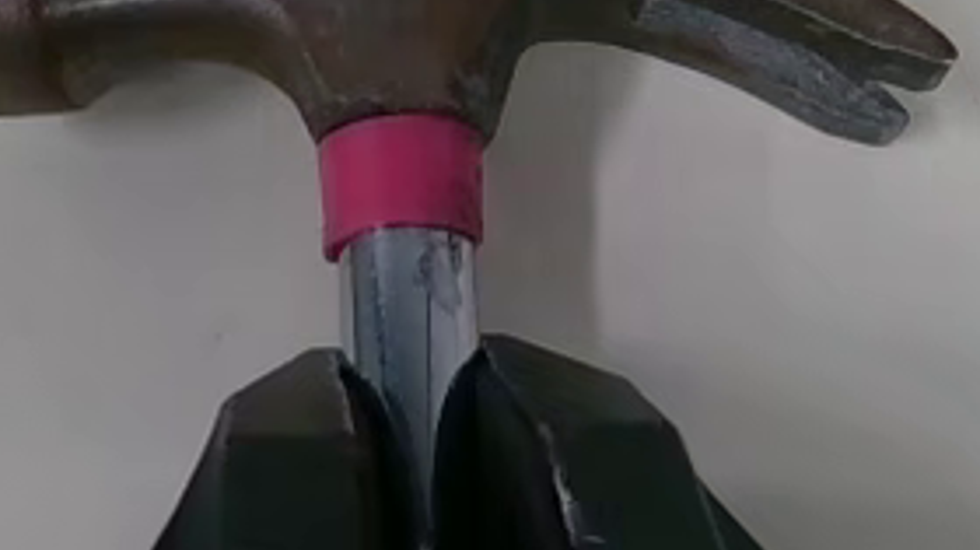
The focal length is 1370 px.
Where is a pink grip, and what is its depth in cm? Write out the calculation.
Pixel: (400, 169)
Edges: (324, 189), (482, 180)
Size in pixels = √((482 - 324)² + (189 - 180)²) = 158 px
Actual size ≈ 1.1 cm
Depth = focal length · actual size / size in pixels = 1370 · 1.1 / 158 = 9.5 cm
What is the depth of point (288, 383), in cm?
9.3
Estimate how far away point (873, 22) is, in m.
0.098
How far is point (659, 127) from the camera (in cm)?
10.5
